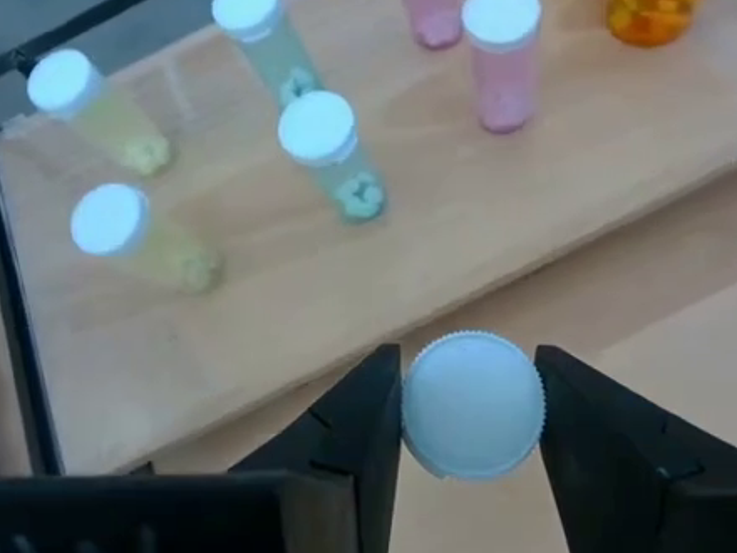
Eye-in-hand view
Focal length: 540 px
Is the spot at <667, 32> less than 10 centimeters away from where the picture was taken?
no
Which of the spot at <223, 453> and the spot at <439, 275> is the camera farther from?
Farther: the spot at <223, 453>
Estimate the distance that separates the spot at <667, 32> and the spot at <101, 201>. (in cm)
Just about 24.3 centimeters.
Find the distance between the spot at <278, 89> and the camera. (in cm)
Roughly 25.8 centimeters.
